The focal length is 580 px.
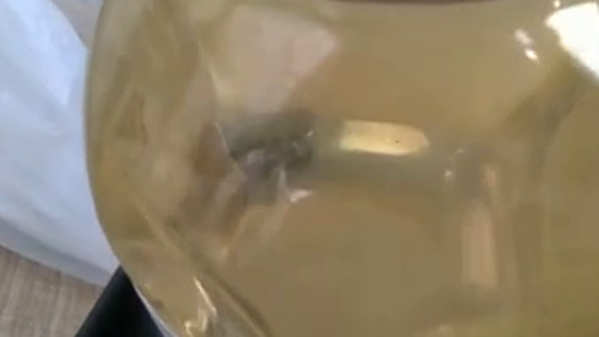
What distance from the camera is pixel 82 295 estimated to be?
0.227m

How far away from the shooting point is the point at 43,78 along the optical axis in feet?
0.621

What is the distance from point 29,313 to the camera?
21.0 centimetres

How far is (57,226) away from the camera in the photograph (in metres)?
0.207

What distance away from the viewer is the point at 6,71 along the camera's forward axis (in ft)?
0.617

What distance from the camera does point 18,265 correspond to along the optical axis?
221mm

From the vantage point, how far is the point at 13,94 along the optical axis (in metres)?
0.190

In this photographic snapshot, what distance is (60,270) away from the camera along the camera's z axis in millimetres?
226

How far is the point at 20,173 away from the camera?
0.653ft
